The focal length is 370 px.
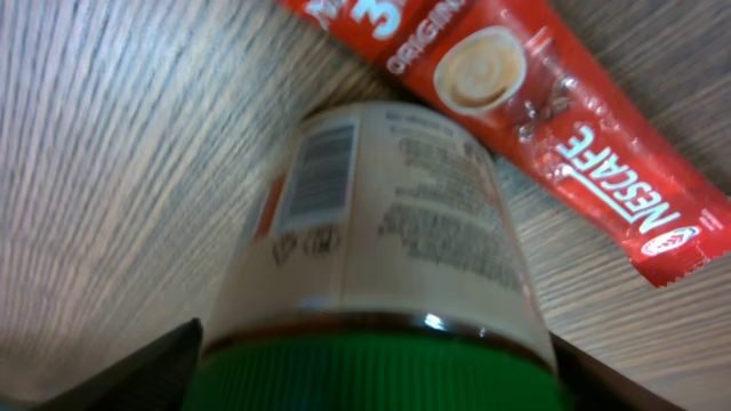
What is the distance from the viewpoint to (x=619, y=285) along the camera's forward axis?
5.68 inches

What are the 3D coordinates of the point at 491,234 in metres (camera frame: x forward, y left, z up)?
(0.067, -0.023, -0.005)

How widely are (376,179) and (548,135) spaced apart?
0.045 m

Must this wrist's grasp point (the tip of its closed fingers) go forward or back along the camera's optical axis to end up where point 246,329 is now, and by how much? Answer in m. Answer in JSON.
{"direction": "back", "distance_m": 0.041}

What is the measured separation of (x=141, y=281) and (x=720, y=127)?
0.210 meters

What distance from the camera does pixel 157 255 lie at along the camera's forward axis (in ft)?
0.490

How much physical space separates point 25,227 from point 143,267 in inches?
1.72

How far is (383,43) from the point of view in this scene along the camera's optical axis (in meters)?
0.075

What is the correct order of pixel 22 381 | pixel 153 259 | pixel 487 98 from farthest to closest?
pixel 22 381, pixel 153 259, pixel 487 98

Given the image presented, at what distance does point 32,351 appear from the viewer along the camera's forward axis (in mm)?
229

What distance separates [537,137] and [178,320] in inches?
7.30

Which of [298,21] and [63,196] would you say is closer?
[298,21]

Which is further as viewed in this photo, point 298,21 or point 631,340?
point 631,340

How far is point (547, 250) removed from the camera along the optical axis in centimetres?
13.2

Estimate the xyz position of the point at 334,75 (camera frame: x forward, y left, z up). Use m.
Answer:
(0.092, 0.007, 0.032)

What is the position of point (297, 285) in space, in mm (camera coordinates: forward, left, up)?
(54, 9, -12)

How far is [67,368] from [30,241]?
0.492 ft

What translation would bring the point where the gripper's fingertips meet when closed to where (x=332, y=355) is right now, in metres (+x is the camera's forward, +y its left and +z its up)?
(-0.049, 0.003, 0.016)

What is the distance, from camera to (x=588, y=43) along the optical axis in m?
0.082

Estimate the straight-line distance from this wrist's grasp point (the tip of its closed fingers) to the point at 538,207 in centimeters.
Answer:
7.0

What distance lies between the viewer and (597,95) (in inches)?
3.09

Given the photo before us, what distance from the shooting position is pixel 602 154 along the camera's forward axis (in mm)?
87

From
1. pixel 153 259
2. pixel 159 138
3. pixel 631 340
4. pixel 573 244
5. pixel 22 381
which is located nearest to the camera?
pixel 159 138

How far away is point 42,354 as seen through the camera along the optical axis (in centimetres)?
23.2

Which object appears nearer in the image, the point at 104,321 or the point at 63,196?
the point at 63,196

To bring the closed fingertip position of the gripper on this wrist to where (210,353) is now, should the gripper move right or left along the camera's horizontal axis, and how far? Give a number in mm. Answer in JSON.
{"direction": "left", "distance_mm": 23}

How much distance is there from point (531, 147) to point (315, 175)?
0.171 ft
